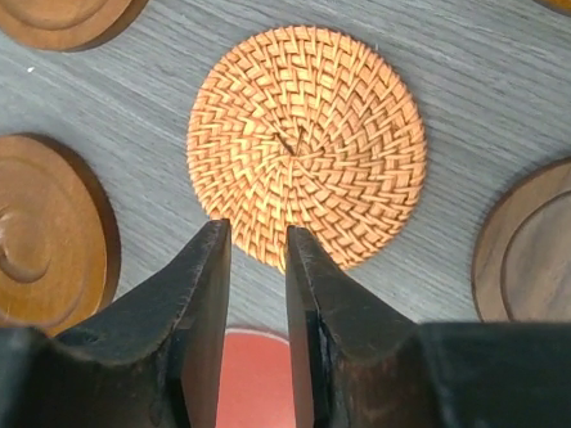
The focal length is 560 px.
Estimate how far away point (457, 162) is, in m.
0.205
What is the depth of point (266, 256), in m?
0.233
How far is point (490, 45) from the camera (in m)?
0.196
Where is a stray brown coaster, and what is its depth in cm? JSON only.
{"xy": [304, 144], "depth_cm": 21.9}
